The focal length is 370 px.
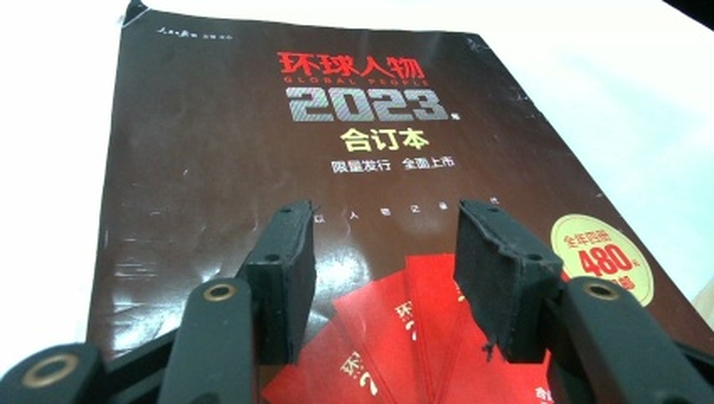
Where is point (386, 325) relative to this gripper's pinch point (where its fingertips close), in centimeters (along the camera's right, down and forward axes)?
(0.0, 3.1, -0.1)

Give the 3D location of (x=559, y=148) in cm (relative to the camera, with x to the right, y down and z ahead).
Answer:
(10.7, -2.8, 19.2)

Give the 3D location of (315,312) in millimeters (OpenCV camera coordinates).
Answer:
(-12, 33, 111)

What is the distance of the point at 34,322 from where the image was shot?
0.305 feet

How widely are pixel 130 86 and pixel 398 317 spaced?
13.7 cm

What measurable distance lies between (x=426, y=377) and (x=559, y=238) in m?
0.087

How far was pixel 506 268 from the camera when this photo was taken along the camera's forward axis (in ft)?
0.246

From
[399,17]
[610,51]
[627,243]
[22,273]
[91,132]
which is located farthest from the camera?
[610,51]

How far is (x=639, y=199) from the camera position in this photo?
0.182 metres

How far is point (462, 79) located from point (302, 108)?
0.330 ft

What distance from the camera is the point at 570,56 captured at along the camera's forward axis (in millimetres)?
267

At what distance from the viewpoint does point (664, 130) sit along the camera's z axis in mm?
231

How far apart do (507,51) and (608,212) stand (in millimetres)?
134

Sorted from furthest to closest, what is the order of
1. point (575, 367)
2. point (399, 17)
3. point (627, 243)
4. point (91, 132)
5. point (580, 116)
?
point (399, 17) > point (580, 116) > point (627, 243) > point (91, 132) > point (575, 367)

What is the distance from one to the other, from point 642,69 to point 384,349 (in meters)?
0.314

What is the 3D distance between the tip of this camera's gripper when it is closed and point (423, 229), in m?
0.030

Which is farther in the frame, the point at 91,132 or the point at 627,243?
the point at 627,243

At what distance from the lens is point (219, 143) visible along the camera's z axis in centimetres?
14.0

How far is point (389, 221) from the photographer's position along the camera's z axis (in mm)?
138

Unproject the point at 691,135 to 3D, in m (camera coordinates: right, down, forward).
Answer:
(0.218, -0.043, 0.235)

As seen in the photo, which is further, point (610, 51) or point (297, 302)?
point (610, 51)

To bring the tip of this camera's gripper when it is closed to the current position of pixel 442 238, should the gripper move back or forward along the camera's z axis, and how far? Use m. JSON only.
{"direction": "forward", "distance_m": 0.025}

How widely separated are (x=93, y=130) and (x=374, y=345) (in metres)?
0.125

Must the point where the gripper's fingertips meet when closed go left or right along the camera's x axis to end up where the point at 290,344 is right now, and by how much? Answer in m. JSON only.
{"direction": "left", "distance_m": 0.023}

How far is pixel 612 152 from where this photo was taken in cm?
20.2

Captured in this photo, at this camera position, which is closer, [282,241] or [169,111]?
[282,241]

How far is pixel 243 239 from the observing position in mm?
119
